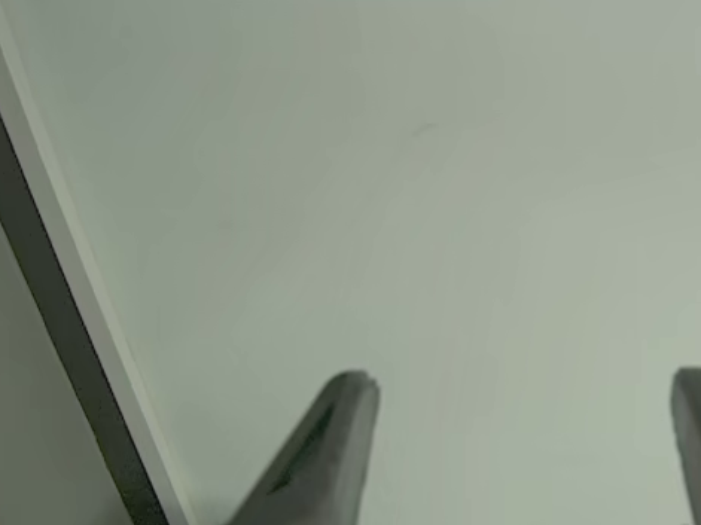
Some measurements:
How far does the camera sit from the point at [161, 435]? 79.3 centimetres
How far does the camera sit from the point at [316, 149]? 60.3 centimetres
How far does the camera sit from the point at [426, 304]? 63.8 centimetres
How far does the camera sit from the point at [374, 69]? 56.1 centimetres
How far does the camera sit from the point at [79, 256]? 70.0 centimetres
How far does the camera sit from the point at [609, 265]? 57.4 centimetres
